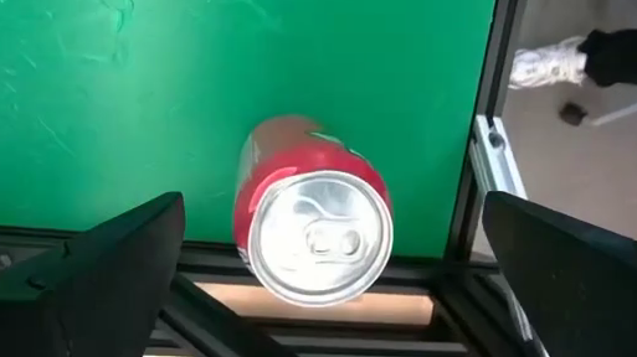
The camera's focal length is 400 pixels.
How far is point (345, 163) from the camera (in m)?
0.139
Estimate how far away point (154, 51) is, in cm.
22.5
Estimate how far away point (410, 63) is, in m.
0.253
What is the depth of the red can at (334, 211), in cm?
13.9
